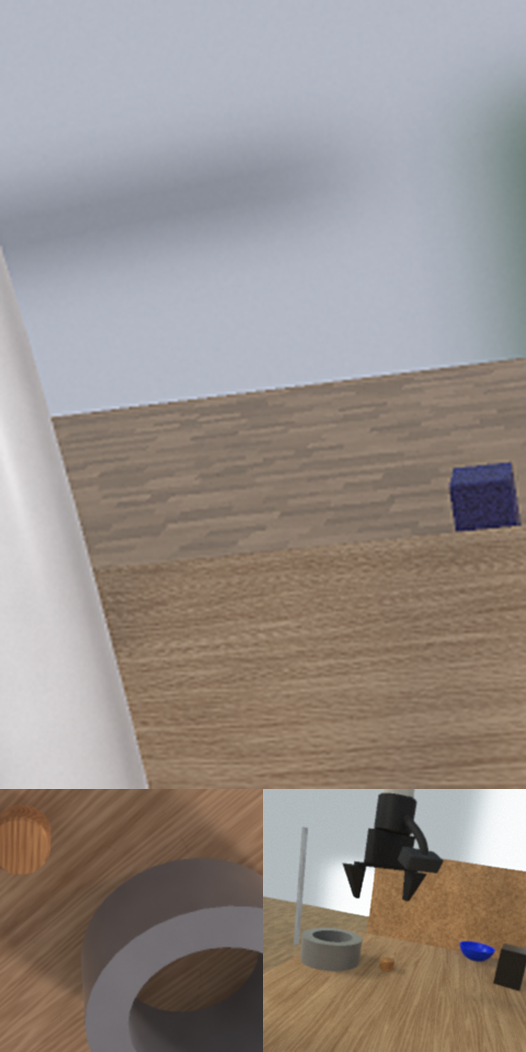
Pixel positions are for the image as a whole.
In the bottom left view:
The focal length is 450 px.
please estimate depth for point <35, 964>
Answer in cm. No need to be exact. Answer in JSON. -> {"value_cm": 24}
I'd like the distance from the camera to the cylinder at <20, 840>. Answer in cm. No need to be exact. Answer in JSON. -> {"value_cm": 18}
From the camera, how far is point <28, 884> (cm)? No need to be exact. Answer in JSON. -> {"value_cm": 22}
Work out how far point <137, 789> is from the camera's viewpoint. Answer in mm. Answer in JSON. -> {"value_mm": 199}
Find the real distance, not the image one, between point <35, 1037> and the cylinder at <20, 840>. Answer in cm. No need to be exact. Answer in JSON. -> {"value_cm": 13}
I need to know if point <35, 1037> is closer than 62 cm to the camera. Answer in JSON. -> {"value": true}
